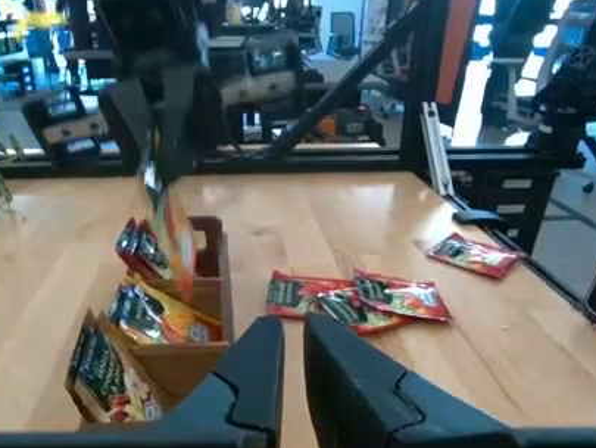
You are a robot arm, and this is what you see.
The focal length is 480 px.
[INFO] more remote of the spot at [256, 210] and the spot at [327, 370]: The spot at [256, 210]
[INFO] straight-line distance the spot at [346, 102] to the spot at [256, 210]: 23.6 centimetres
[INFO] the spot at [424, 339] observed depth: 37.0 centimetres
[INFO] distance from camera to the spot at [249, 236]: 52.9 centimetres
